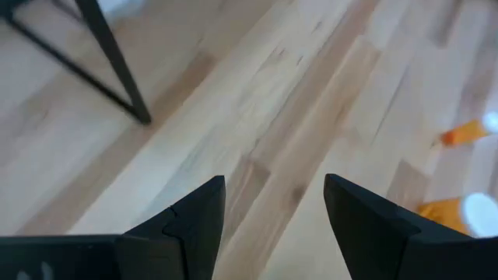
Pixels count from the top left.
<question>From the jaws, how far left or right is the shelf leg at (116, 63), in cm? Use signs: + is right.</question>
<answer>-10.5</answer>
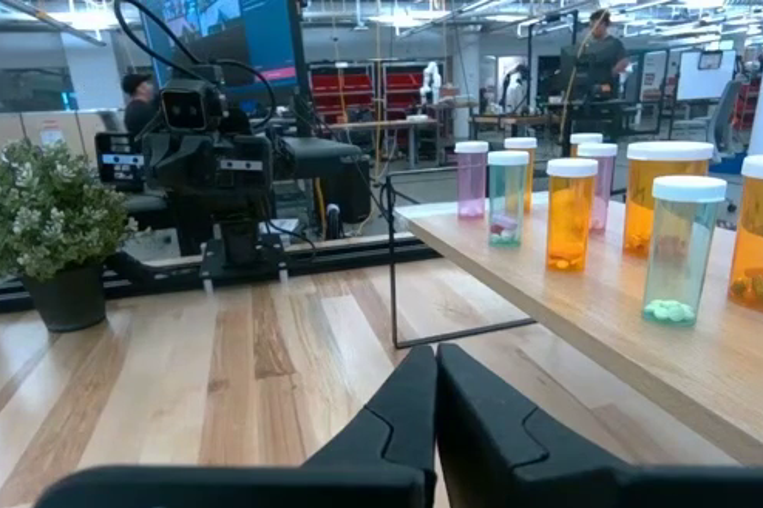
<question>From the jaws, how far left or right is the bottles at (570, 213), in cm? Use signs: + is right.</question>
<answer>9.2</answer>
